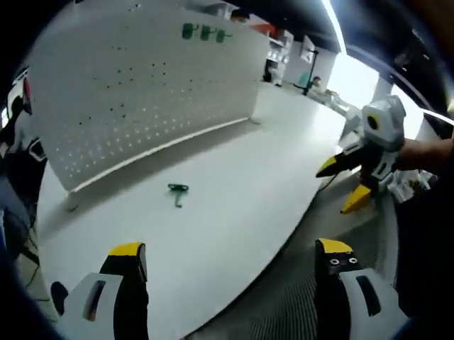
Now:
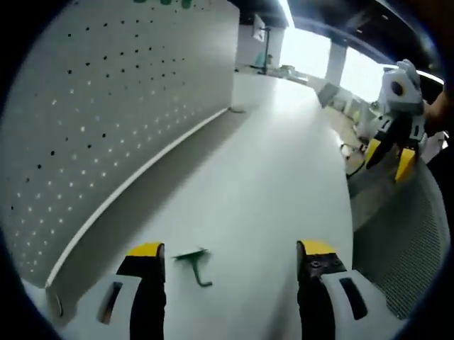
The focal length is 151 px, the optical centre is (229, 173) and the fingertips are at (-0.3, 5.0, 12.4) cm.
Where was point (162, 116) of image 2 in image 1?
[186, 115]
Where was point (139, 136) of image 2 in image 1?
[167, 124]
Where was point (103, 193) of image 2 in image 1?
[134, 152]
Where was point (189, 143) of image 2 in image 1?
[203, 137]
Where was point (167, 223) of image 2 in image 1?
[171, 173]
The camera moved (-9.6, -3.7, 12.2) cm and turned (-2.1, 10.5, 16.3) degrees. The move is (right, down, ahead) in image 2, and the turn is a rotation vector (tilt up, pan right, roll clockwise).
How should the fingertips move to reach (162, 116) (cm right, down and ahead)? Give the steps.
In image 1: (186, 115)
Lens distortion: too large to triangulate
Depth: about 24.1 cm
Right of the camera: about -12.0 cm
Down from the camera: about -10.2 cm
From the fingertips = (right, down, depth) - fingertips = (-12.0, -10.2, 24.1) - (-0.3, 5.0, 12.4) = (-11.7, -15.2, 11.7) cm
Between the fingers? no
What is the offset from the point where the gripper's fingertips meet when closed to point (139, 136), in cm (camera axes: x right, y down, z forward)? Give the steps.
In image 1: (167, 124)
Lens distortion: too large to triangulate
Depth: about 20.9 cm
Right of the camera: about -14.6 cm
Down from the camera: about -6.0 cm
From the fingertips = (right, down, depth) - fingertips = (-14.6, -6.0, 20.9) - (-0.3, 5.0, 12.4) = (-14.3, -11.0, 8.5) cm
Between the fingers? no
